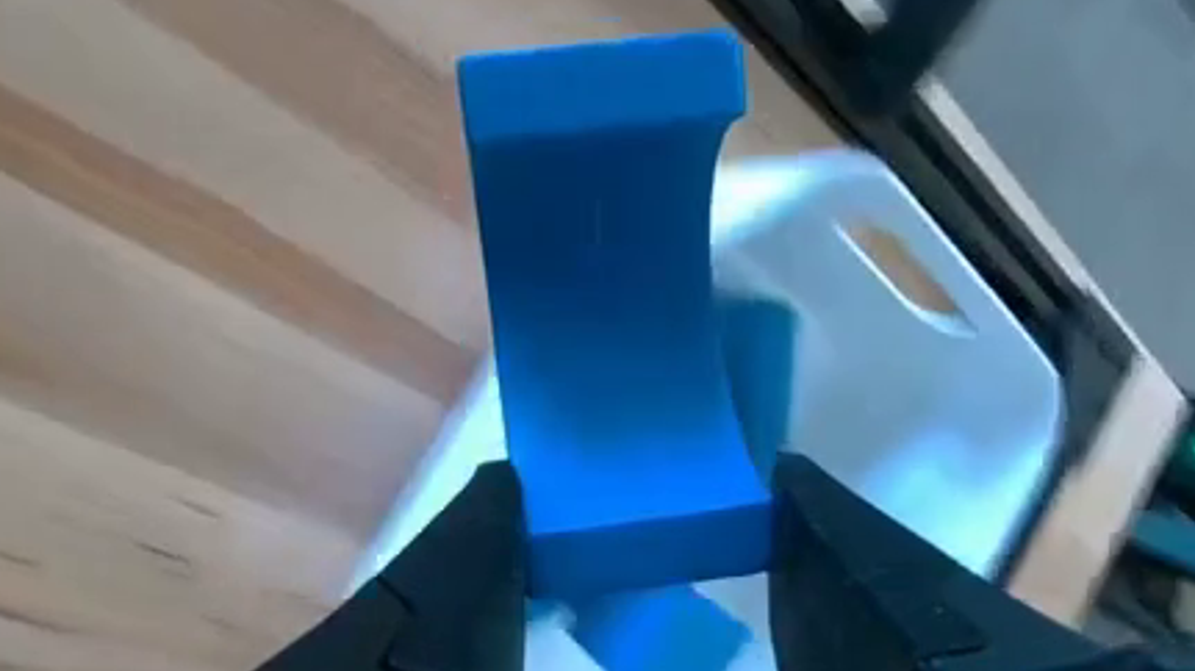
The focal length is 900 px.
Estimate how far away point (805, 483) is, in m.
0.095
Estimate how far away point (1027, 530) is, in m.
0.390
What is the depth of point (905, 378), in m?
0.293
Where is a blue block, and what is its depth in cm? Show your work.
Location: (597, 117)
Edge pixels: (597, 43), (655, 586)
Apparent size = √((655 − 597)² + (586 − 43)²) = 546 px
Physical size ≈ 5.9 cm
Depth = focal length × physical size ÷ apparent size = 900 × 5.9 ÷ 546 = 9.7 cm
